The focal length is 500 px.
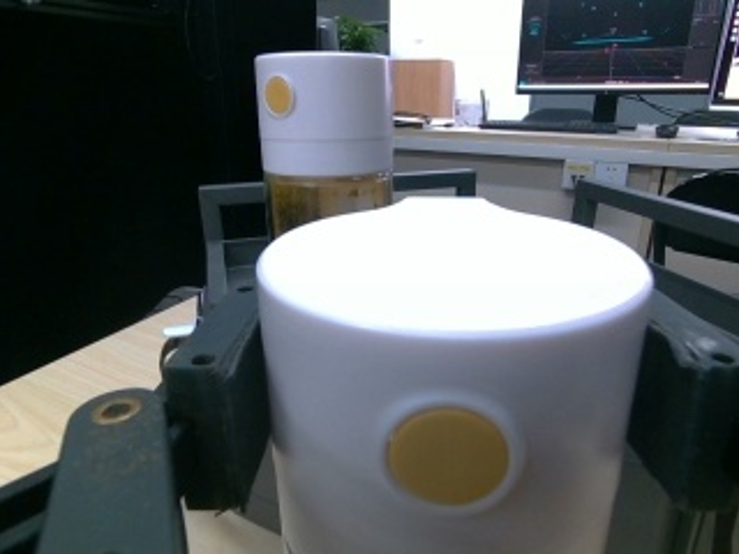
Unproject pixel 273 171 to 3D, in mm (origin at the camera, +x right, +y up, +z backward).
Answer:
(-42, 46, -223)

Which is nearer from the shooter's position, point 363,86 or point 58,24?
point 363,86

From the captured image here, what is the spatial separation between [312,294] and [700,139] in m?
1.65

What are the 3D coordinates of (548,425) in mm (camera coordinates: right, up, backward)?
(22, -18, -61)

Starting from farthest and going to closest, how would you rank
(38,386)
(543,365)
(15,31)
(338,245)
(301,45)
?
1. (301,45)
2. (15,31)
3. (38,386)
4. (338,245)
5. (543,365)

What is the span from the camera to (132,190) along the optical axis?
4.837 feet

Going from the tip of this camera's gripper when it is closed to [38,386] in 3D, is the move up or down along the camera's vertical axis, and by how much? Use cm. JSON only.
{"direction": "down", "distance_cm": 8.2}

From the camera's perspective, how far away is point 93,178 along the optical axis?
1.36 metres

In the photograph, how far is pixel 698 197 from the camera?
815 millimetres

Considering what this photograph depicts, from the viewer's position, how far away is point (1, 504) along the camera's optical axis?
63mm

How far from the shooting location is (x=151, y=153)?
1496mm

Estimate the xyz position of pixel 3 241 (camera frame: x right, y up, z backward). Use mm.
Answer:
(-851, 83, -1196)

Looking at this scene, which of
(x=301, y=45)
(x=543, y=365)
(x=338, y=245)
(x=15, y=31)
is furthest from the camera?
(x=301, y=45)

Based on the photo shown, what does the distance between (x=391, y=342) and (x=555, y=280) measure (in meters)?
0.03

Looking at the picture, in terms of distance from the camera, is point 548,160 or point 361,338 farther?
point 548,160

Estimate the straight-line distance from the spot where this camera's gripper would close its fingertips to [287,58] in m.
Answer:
0.14

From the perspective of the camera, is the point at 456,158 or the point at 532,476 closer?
the point at 532,476

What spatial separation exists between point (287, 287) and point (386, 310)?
15mm

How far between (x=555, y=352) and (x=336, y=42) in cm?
234.9

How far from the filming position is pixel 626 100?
1.70 metres

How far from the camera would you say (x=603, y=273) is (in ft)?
0.23

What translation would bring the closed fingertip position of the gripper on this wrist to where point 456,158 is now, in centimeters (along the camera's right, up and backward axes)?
(26.8, 39.4, -150.4)

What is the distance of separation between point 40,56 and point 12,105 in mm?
135

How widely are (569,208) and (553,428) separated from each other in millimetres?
1564

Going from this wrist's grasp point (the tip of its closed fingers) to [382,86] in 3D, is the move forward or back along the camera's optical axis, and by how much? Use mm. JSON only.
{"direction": "forward", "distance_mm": 117}

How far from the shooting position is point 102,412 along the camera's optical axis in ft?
0.23

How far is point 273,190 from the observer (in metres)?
0.23
